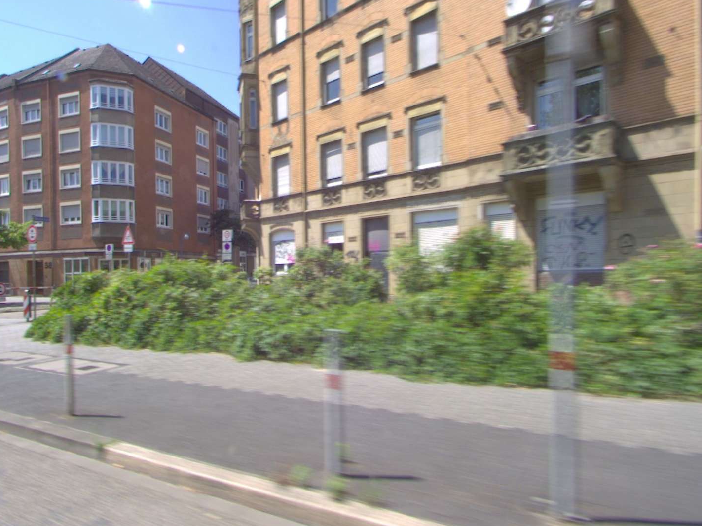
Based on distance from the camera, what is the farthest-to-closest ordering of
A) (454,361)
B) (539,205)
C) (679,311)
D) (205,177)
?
(205,177)
(539,205)
(679,311)
(454,361)

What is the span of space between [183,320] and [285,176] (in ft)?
46.2

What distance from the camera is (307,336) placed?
302 inches

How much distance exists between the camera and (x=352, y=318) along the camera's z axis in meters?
8.40

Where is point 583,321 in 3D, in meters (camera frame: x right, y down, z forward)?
(3.29, 0.80, 7.25)

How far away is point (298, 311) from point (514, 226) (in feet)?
29.2

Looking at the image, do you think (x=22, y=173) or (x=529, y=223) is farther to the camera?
(x=22, y=173)

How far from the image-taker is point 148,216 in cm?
3785

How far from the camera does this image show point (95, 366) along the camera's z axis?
7.37m

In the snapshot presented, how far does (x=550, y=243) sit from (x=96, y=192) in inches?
1244

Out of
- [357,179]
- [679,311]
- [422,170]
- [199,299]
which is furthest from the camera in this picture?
[357,179]

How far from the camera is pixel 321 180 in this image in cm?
2102

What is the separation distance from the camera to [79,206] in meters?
35.5

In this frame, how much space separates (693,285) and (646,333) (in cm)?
79

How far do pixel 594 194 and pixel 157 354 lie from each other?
12020mm

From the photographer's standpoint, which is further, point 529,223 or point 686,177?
point 529,223

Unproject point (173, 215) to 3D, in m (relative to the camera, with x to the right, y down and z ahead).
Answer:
(-15.48, -3.97, 41.13)

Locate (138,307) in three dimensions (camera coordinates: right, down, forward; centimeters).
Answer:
(-470, 95, 1029)

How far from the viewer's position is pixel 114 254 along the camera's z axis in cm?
3363

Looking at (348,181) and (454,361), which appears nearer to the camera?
(454,361)

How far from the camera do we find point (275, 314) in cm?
847

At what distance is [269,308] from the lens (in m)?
8.86

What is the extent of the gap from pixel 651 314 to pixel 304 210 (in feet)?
52.5
